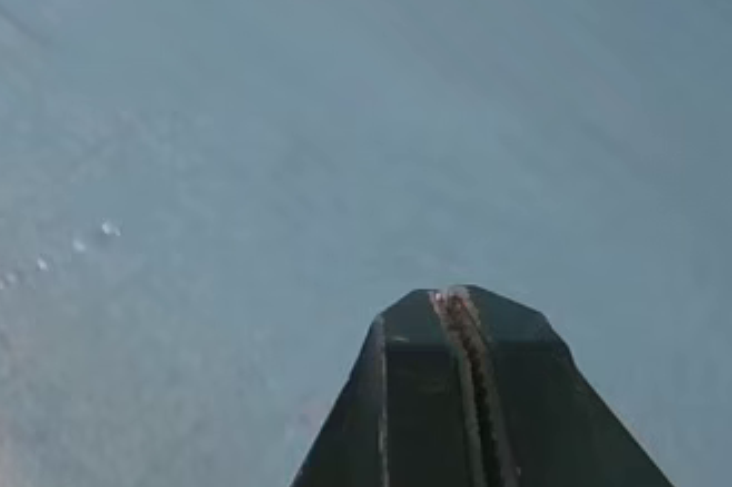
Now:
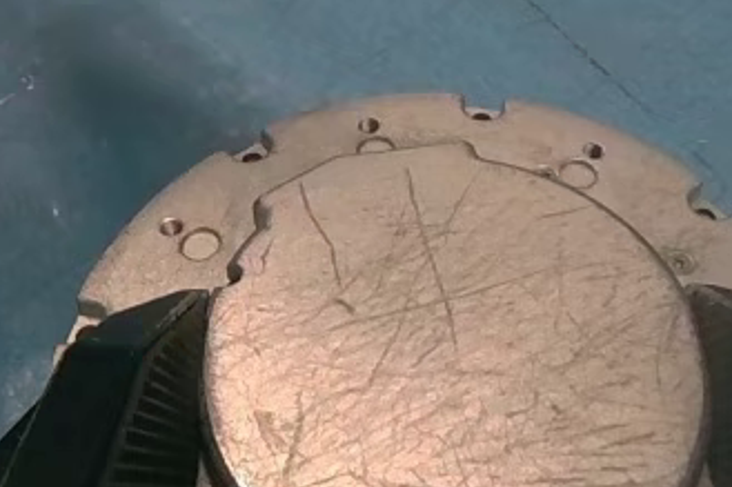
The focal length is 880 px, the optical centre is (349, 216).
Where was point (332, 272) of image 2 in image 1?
out of view
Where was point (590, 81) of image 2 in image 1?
out of view
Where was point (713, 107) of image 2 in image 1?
[41, 279]
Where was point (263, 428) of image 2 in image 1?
out of view
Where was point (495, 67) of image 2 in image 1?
out of view
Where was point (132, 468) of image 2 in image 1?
on the gripper
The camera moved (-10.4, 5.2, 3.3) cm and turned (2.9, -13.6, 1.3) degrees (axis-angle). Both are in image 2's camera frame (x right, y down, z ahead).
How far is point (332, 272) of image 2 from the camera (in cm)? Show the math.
Same point in image 1: out of view, so can't triangulate
Depth ~ 10.3 cm
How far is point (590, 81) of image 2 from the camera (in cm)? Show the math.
Same point in image 1: out of view, so can't triangulate
Depth ~ 19.7 cm
